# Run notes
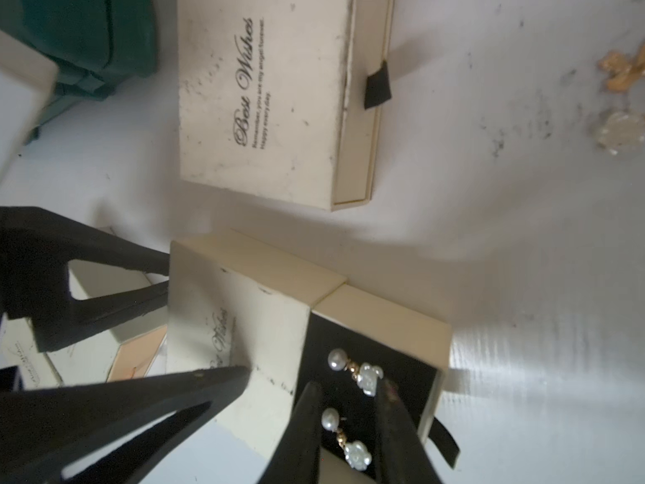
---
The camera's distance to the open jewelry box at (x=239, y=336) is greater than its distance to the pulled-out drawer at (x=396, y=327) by 2.0 cm.
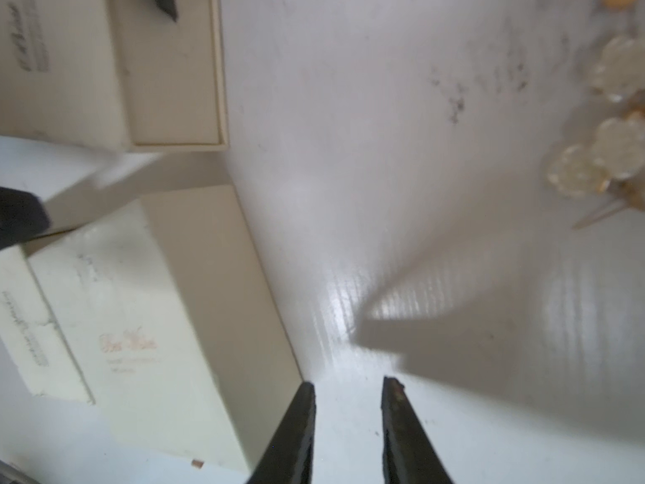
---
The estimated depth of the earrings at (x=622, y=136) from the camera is 5.8 cm.
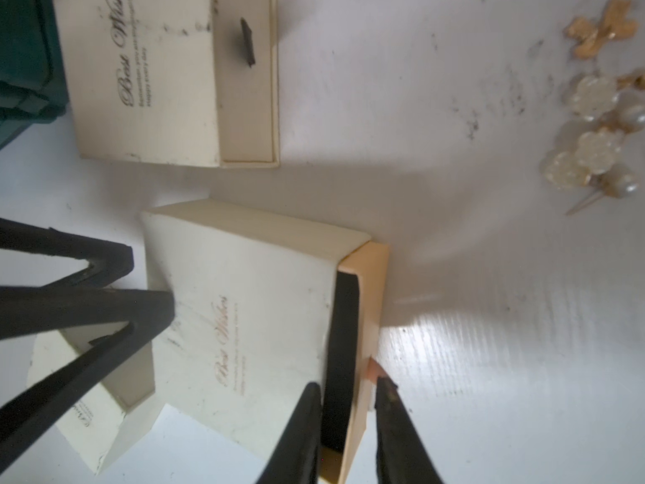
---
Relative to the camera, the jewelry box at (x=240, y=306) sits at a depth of 11.0 cm.
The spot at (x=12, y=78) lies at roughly 13.0 cm from the camera.
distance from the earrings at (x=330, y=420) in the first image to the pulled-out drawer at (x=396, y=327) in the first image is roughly 4.0 cm
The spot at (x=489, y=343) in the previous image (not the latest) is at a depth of 8.3 cm.
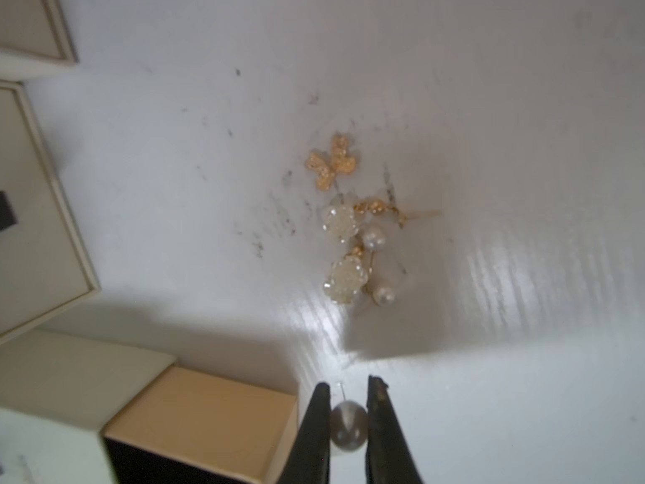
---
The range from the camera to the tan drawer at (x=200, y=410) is 10.8 cm.
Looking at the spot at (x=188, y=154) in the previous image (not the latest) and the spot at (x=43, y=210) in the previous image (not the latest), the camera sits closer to the spot at (x=188, y=154) in the previous image (not the latest).
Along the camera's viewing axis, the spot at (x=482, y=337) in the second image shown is 8.3 cm out.
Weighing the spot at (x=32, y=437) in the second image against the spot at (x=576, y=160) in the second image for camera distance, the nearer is the spot at (x=576, y=160) in the second image.
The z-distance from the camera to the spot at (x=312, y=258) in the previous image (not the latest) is 9.1 cm.
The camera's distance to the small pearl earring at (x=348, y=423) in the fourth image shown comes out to 8.5 cm.
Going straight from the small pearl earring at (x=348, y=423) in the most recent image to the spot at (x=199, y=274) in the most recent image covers 7.3 cm.
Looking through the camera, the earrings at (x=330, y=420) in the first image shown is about 10.6 cm away.
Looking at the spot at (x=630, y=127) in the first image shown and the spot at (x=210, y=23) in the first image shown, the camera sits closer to the spot at (x=630, y=127) in the first image shown.
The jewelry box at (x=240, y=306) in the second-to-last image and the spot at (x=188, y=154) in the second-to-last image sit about 5.5 cm from each other.
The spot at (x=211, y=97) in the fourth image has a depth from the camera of 9.0 cm.
